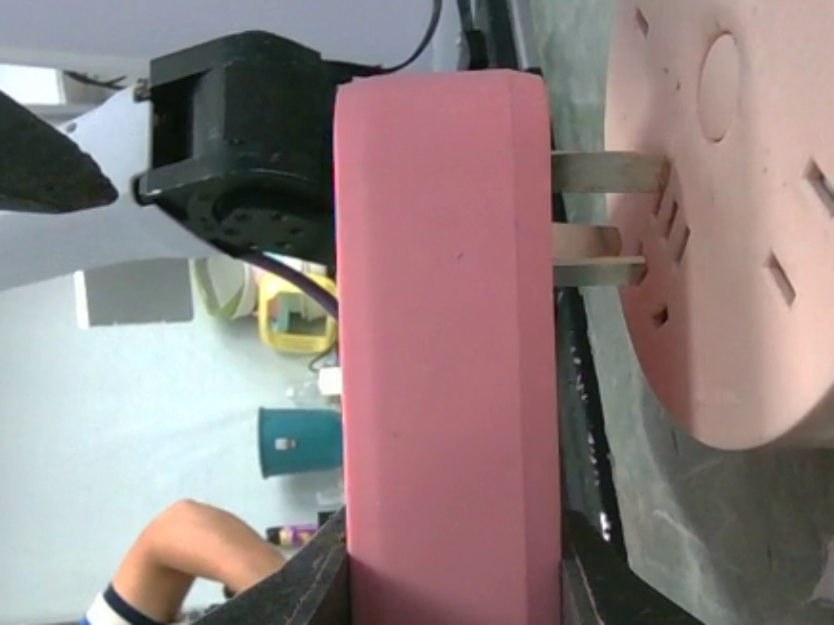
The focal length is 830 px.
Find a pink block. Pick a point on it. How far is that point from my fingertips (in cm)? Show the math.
Where the fingertips would meet: pixel (472, 525), depth ≈ 14.9 cm
Pink block: pixel (440, 132), depth ≈ 11.3 cm
Forward = object depth − fingertip depth = 11.3 − 14.9 = -3.6 cm
Right of the fingertips ≈ -0.3 cm
Down from the fingertips ≈ -5.8 cm
Distance = √(forward² + right² + down²) = √((-3.6)² + (-0.3)² + (-5.8)²) = 6.8 cm
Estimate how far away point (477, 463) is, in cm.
11.4
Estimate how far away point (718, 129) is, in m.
0.12
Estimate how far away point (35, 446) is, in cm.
299.9
